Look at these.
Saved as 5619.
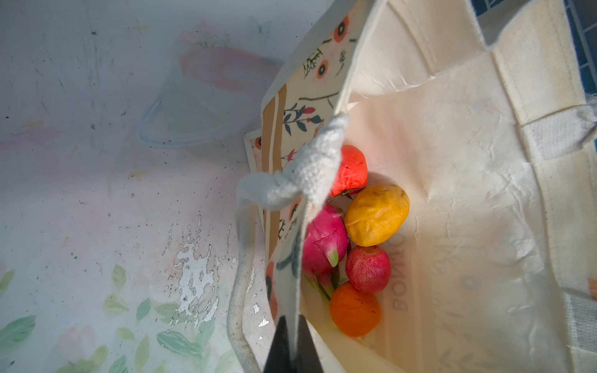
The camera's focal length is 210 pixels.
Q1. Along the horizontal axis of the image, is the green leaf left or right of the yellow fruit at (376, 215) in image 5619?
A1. left

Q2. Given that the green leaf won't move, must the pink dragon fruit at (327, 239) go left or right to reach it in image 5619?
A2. left

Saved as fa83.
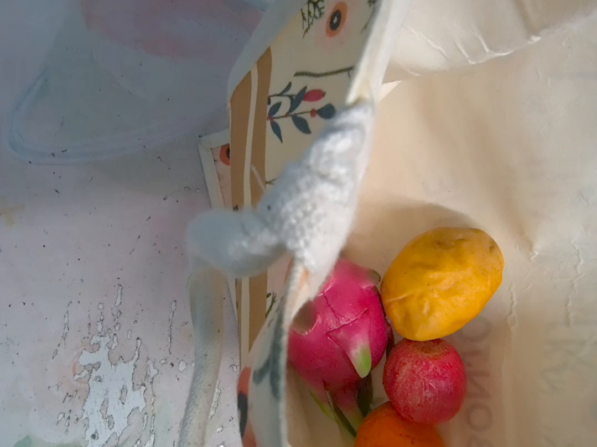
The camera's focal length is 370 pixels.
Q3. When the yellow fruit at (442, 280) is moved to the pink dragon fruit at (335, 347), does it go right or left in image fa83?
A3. left

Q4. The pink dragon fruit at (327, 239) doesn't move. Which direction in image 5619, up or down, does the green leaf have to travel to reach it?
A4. up

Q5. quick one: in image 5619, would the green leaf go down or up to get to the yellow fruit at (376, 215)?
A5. up

